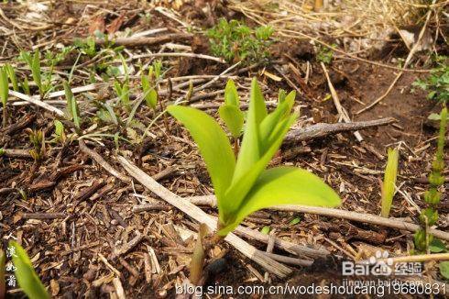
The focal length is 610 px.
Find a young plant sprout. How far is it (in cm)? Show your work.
Pixel: (252, 164)
Opposite edges: (179, 105), (307, 204)
Size in the image = √((307 − 179)² + (204 − 105)²) = 162 px
Actual size ≈ 11.4 cm
Distance = focal length × actual size ÷ size in the image = 610 × 11.4 ÷ 162 = 42.9 cm
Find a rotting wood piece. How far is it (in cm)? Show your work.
Pixel: (204, 218)
Opposite edges: (118, 160), (285, 275)
Size in the image = √((285 − 118)² + (275 − 160)²) = 203 px
Actual size ≈ 17.9 cm
Distance = focal length × actual size ÷ size in the image = 610 × 17.9 ÷ 203 = 53.8 cm
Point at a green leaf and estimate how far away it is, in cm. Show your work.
Pixel: (284, 193)
Opposite edges: (218, 232), (325, 183)
Size in the image = √((325 − 218)² + (232 − 183)²) = 118 px
Actual size ≈ 8.0 cm
Distance = focal length × actual size ÷ size in the image = 610 × 8.0 ÷ 118 = 41.4 cm
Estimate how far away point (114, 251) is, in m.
0.521
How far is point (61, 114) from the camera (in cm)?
65.8
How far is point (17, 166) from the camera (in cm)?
60.2
